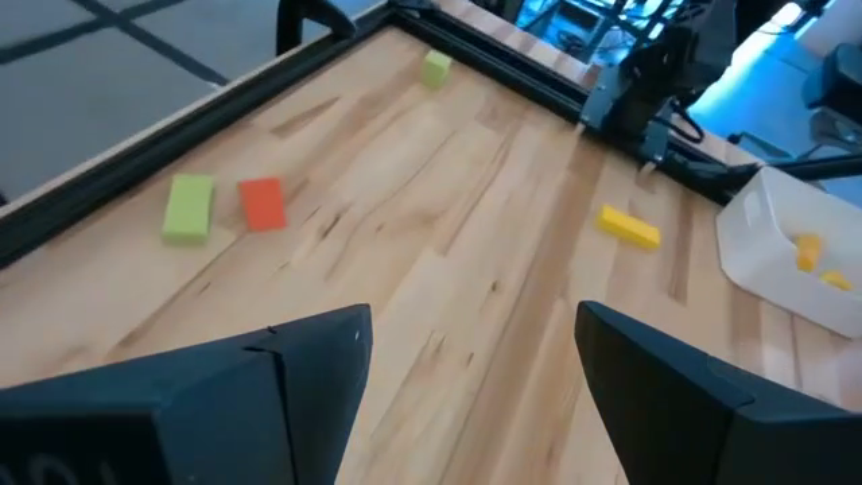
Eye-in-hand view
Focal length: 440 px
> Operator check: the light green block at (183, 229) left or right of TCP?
left
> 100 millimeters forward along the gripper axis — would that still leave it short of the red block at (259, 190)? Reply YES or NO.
YES
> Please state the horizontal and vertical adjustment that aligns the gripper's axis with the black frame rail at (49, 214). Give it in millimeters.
left 288 millimeters; down 28 millimeters
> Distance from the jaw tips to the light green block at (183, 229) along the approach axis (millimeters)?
approx. 219 millimeters
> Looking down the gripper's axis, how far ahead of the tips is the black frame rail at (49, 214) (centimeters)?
approx. 20.1 centimeters
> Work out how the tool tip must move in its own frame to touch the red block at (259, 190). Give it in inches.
left 6.5 inches; down 1.1 inches; forward 10.9 inches
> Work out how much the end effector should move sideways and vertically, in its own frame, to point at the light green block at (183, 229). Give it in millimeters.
left 203 millimeters; down 45 millimeters
